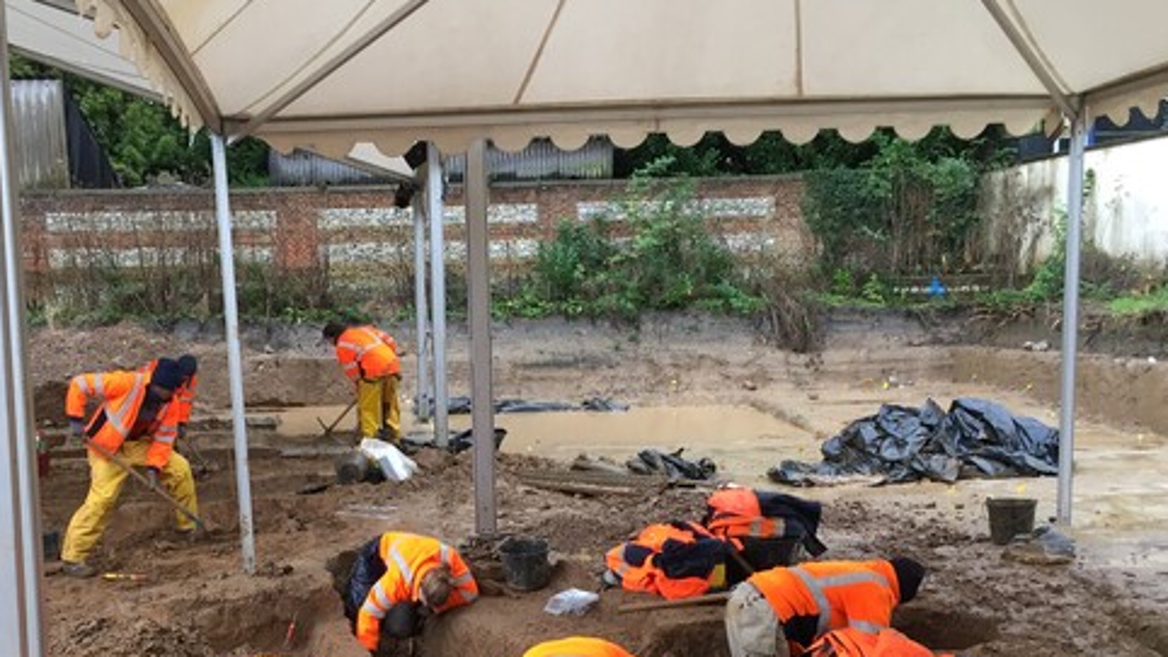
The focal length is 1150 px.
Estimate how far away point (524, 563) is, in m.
6.367
